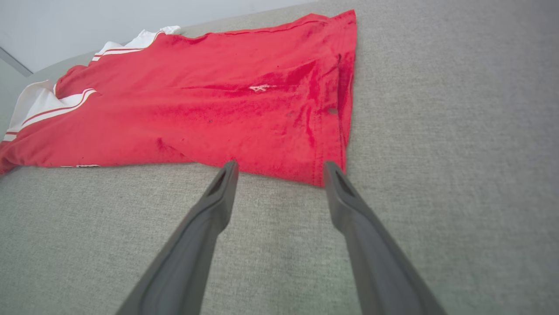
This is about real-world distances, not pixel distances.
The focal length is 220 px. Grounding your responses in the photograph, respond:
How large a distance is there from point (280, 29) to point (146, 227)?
0.870 feet

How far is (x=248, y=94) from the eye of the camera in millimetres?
204

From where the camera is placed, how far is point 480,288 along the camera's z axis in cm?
10.4

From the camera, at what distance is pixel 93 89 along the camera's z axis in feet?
0.906

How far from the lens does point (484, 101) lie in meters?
0.156

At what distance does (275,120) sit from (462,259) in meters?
0.150

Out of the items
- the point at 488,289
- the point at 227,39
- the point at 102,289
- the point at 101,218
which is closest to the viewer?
the point at 488,289

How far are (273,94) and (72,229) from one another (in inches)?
8.22

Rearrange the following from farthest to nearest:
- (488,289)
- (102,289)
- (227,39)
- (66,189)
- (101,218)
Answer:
(227,39) > (66,189) > (101,218) > (102,289) > (488,289)

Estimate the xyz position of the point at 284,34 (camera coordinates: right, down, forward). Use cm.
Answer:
(0.8, -14.9, 26.4)

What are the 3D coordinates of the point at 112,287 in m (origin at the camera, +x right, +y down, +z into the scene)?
(-0.116, 0.093, 0.145)

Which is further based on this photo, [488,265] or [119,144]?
[119,144]

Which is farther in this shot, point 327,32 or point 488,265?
point 327,32

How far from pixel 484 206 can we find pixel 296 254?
114 mm

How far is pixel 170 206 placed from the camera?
163 millimetres

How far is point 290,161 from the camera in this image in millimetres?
151

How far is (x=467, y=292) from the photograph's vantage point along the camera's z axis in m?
0.105

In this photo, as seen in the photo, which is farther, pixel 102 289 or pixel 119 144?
pixel 119 144

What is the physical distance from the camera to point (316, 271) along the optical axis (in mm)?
123

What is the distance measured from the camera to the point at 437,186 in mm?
132

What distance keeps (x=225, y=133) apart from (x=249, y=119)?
2.5cm

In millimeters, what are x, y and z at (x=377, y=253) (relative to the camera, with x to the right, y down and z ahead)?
(30, 30, 64)

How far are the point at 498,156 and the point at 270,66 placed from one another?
19.9 cm
